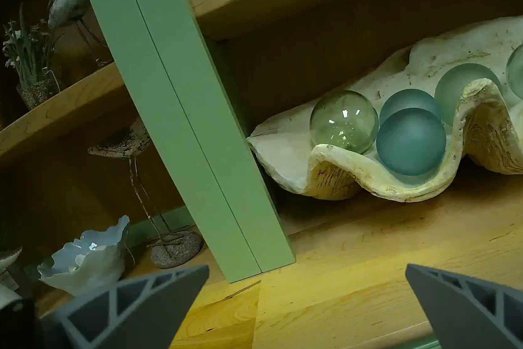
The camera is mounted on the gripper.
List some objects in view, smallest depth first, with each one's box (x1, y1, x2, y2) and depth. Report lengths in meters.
- glass ball: [376, 107, 446, 176]; 0.362 m
- small potted plant: [3, 4, 61, 110]; 0.397 m
- glass ball: [435, 63, 502, 126]; 0.402 m
- glass ball: [310, 90, 379, 153]; 0.433 m
- glass ball: [380, 88, 441, 125]; 0.438 m
- white ruffled bowl: [37, 215, 129, 296]; 0.475 m
- shorebird figurine: [88, 118, 203, 268]; 0.529 m

